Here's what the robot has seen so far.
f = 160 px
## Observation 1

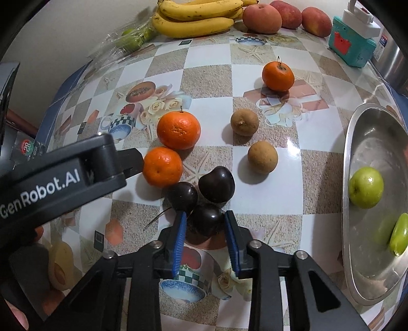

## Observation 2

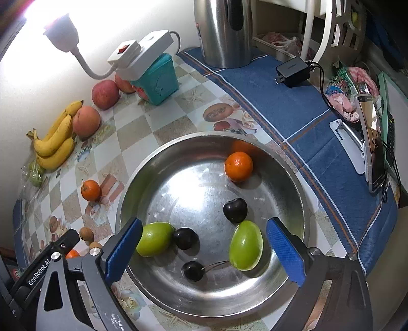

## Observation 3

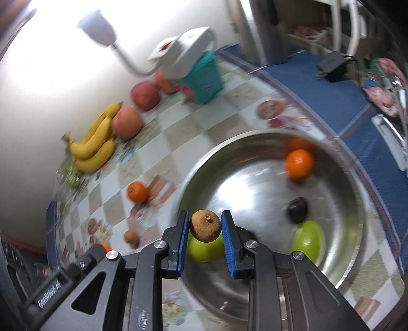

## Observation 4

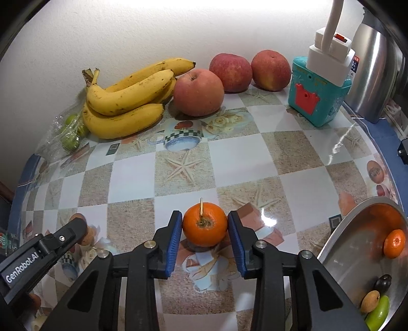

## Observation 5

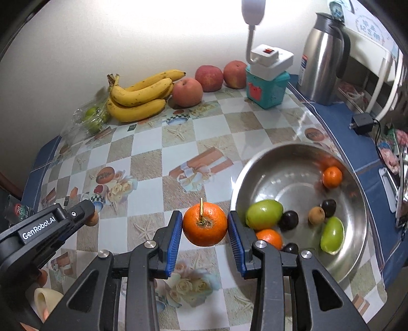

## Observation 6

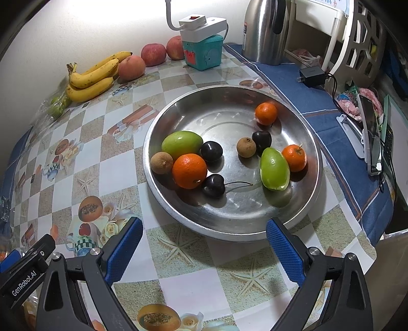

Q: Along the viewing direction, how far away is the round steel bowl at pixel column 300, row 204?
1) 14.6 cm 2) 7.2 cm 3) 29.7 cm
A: 1) 14.6 cm
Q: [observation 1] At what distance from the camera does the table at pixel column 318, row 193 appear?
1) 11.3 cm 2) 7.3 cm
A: 1) 11.3 cm
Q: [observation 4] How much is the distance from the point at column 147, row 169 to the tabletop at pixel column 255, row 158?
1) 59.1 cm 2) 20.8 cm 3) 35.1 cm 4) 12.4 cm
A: 4) 12.4 cm
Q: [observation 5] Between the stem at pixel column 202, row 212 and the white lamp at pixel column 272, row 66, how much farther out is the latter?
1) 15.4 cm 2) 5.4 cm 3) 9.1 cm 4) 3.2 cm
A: 3) 9.1 cm
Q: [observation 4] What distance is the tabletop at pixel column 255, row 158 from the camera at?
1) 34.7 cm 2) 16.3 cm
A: 2) 16.3 cm
